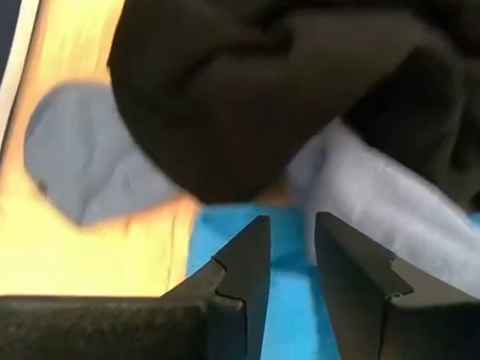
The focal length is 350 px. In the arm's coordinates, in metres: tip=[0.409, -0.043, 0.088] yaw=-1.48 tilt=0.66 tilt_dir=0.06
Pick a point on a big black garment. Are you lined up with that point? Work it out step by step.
Big black garment: at (451, 61)
Spot straight below the gripper: (279, 254)
Gap right in the image ≈ 0.050 m
Gap up in the image ≈ 0.051 m
Image right, in the arm's axes = (cos(yaw), sin(yaw)) = (cos(-1.48), sin(-1.48)) = (0.091, -0.996)
Image up, in the arm's axes = (-sin(yaw), cos(yaw)) = (0.996, 0.091)
Move = gap right × image right + gap up × image up = 0.050 × (0.091, -0.996) + 0.051 × (0.996, 0.091) = (0.055, -0.045) m
Goal = tip + move = (0.409, -0.043) + (0.055, -0.045) = (0.464, -0.088) m
Length of the move = √(0.055² + (-0.045)²) = 0.071 m
Lined up (within 0.02 m)? 0.071 ≥ 0.02, so no
